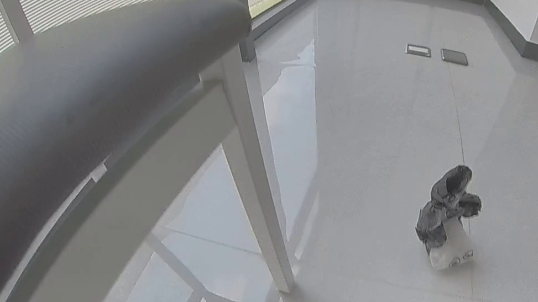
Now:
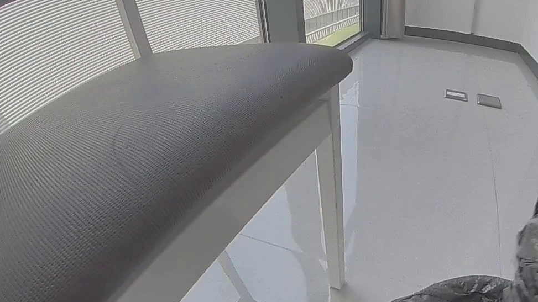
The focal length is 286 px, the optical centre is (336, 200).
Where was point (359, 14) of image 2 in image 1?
out of view
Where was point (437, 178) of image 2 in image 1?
[398, 148]
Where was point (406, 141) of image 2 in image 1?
[363, 105]
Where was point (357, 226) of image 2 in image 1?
[307, 213]
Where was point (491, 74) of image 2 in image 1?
[456, 28]
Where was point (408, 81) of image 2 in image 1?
[365, 36]
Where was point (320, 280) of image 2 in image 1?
[267, 283]
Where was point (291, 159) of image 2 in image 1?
[156, 194]
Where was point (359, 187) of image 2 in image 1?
[309, 164]
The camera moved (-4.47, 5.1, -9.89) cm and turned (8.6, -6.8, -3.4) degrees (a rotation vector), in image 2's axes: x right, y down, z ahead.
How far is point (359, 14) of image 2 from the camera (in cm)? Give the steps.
Match in image 1: out of view, so can't triangulate
Depth ≈ 215.2 cm
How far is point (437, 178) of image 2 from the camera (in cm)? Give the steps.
Match in image 1: (398, 148)
Lens distortion: small
With the camera's turn undone = (398, 148) rotated by (-8.6, 6.8, 3.4) degrees = (435, 195)
Parallax in y = 195 − 178 = 17 px
Pixels from centre = 195 − 200 = -5 px
Depth = (focal length × move down − pixels from centre × move ahead) ÷ parallax = (286 × 5.1 − (-5) × (-9.89)) ÷ 17 = (1458.6 − 49.45) ÷ 17 = 1409.15 ÷ 17 = 82.9 cm
